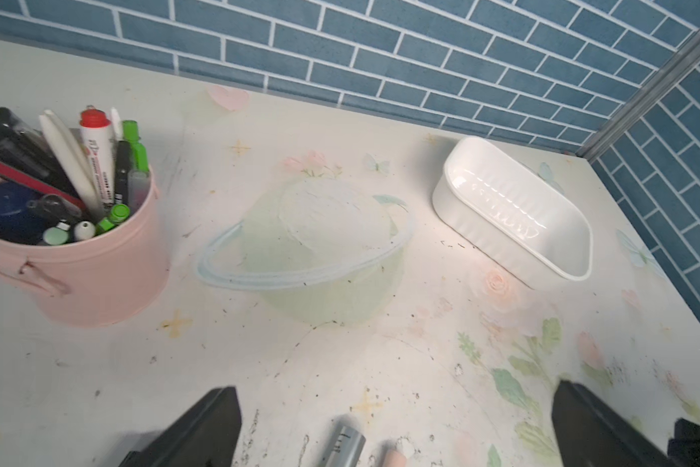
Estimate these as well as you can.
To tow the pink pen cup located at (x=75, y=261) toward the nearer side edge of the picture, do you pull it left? Yes
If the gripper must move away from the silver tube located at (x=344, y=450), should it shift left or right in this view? Right
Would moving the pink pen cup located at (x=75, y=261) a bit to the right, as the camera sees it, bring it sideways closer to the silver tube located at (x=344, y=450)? Yes
